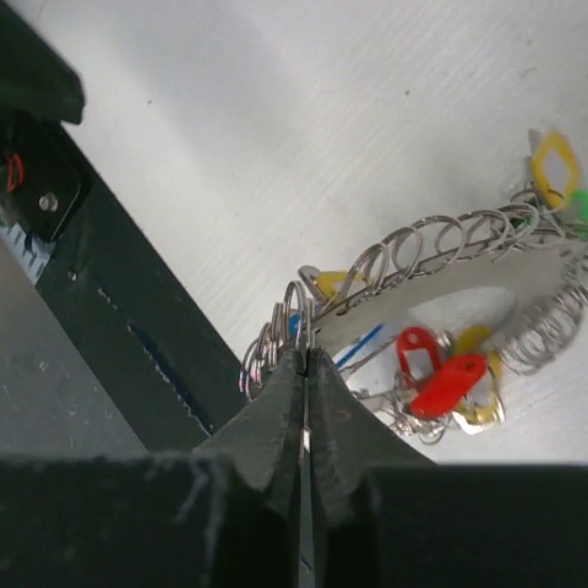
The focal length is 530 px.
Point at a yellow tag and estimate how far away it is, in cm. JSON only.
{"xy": [554, 162], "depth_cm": 22.9}
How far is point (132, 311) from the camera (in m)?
0.378
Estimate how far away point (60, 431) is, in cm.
45.6
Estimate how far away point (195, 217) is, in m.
0.332
